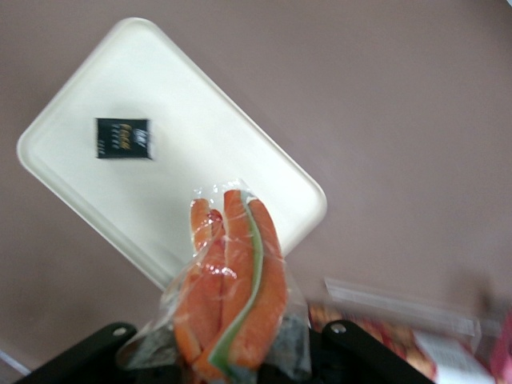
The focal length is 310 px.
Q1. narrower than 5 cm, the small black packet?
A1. nope

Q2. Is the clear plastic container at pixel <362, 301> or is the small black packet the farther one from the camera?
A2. the clear plastic container

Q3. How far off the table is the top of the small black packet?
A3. roughly 3.1 cm

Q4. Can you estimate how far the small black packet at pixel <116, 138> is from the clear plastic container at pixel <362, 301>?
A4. roughly 42.5 cm

